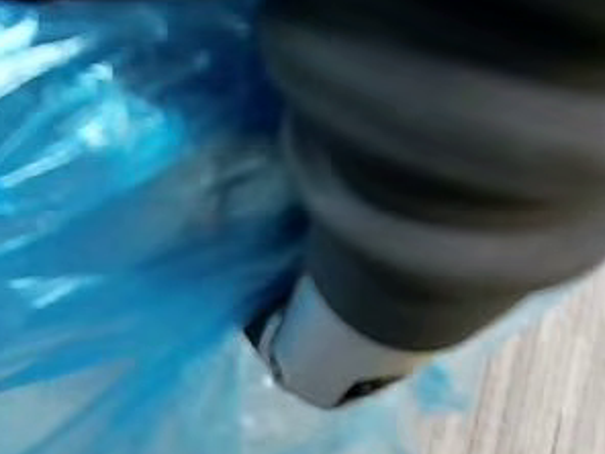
Find the distance between the spot at pixel column 285, row 244 and the camera. In inches, please. Digits only.
Answer: 3.7
What's the range from the camera to the spot at pixel column 514, row 240 in inches? Digits only.
Answer: 3.0
What distance is the spot at pixel column 550, row 203 from the camera at in inches? Digits only.
Answer: 2.8
How far into the scene is the spot at pixel column 215, row 74, counting from the camera in inches? Digits only.
Answer: 3.3
Quick one: depth of the spot at pixel column 321, row 154 in inches? Digits only.
Answer: 2.9
What depth does the camera see the spot at pixel column 593, row 221 at in inches? Digits only.
Answer: 3.1
What depth does the camera see the spot at pixel column 381, row 154 at in inches? Digits only.
Answer: 2.8
